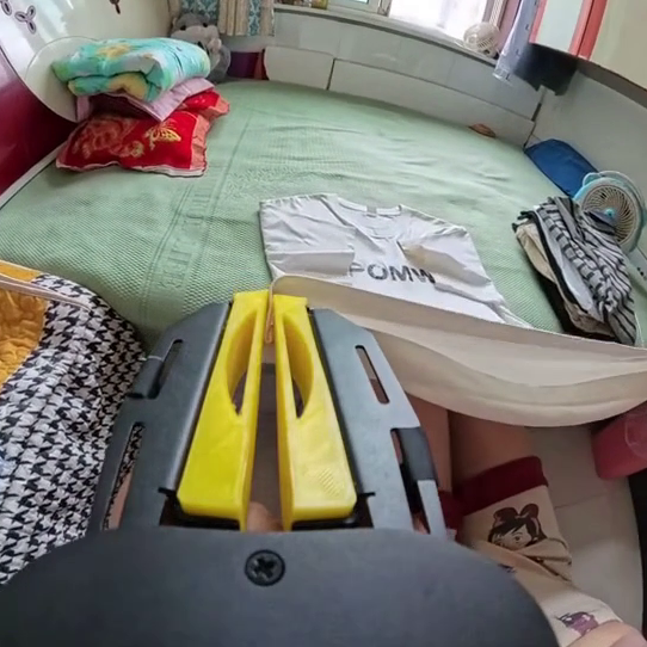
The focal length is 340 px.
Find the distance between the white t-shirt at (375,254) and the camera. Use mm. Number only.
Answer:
814
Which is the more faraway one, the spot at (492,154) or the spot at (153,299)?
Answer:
spot at (492,154)
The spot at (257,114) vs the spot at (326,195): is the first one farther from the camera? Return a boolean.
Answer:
true
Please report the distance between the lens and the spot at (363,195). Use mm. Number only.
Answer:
964
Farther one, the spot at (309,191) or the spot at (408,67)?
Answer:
spot at (408,67)
